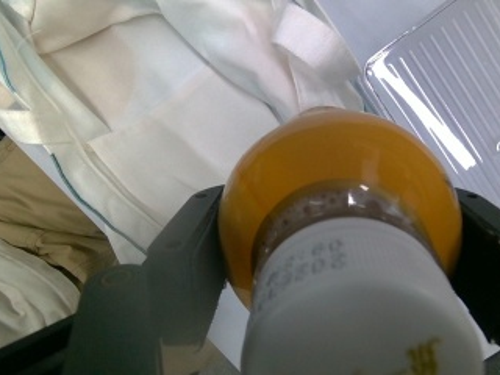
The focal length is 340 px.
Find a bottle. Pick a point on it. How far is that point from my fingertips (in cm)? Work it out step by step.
Where the fingertips would meet: pixel (327, 207), depth: about 11.2 cm
Bottle: pixel (339, 211), depth: about 6.7 cm
Forward = object depth - fingertip depth = 6.7 - 11.2 = -4.5 cm
Right of the fingertips: about -0.1 cm
Down from the fingertips: about -0.2 cm
Total distance = sqrt(forward^2 + right^2 + down^2) = sqrt((-4.5)^2 + (-0.1)^2 + (-0.2)^2) = 4.5 cm
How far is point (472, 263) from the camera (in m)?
0.08
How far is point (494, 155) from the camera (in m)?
0.30
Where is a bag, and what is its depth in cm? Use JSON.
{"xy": [149, 85], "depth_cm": 30.5}
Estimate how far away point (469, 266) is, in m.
0.09
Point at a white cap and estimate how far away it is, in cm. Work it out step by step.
Pixel: (358, 313)
Edge pixels: (255, 296), (453, 296)
Size in the image = 453 - 255 = 198 px
Actual size: about 3.2 cm
Depth = focal length * actual size / size in the image = 340 * 3.2 / 198 = 5.5 cm
